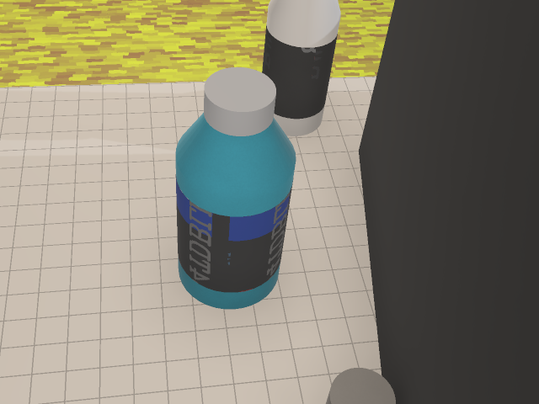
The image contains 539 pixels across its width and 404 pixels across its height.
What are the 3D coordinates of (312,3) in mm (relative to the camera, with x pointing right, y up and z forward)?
(24, 112, 384)

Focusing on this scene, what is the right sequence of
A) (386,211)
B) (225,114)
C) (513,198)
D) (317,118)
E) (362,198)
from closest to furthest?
1. (513,198)
2. (225,114)
3. (386,211)
4. (362,198)
5. (317,118)

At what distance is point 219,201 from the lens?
0.294m

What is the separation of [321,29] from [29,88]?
0.205m

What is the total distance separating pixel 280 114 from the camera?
0.438 metres

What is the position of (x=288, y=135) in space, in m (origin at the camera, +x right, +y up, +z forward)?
(0.012, 0.044, 0.449)

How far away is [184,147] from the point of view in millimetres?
301

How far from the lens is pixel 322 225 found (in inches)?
15.67

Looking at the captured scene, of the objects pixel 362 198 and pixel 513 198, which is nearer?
pixel 513 198

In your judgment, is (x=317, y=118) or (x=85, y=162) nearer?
(x=85, y=162)

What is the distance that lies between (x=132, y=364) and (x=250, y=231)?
88 mm

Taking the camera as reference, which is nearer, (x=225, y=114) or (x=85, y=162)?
(x=225, y=114)

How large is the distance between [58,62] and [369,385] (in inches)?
55.39

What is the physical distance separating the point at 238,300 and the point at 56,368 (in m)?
0.093

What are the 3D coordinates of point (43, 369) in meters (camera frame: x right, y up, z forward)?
(-0.107, -0.079, 0.322)

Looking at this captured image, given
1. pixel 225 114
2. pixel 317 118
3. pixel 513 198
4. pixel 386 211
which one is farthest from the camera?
pixel 317 118

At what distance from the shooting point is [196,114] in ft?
1.498

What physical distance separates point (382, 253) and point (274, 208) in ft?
0.248

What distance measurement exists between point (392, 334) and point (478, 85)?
13.7 centimetres

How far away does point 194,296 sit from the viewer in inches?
14.01

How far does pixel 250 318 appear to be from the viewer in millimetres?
351

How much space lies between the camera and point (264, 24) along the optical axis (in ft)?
5.627

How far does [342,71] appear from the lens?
5.269 ft
